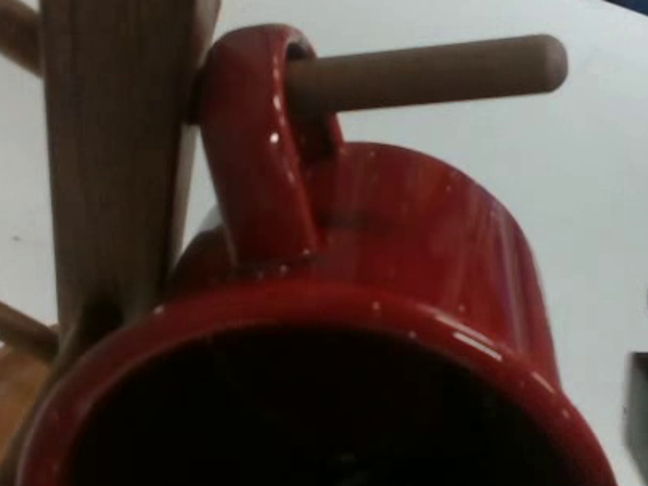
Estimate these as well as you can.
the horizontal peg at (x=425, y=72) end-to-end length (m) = 0.05
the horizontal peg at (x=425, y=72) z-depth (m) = 0.15
